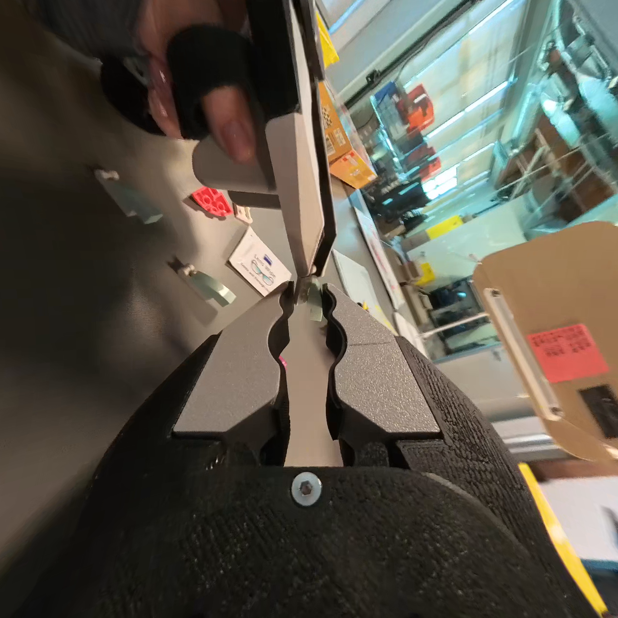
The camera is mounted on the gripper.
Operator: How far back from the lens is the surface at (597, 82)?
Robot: 100.2 in
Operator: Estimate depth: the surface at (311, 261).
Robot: 4.8 in
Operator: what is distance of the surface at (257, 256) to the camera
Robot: 8.0 in
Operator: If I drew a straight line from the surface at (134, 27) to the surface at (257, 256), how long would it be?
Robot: 5.0 in
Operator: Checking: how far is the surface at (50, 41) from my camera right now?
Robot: 5.1 in
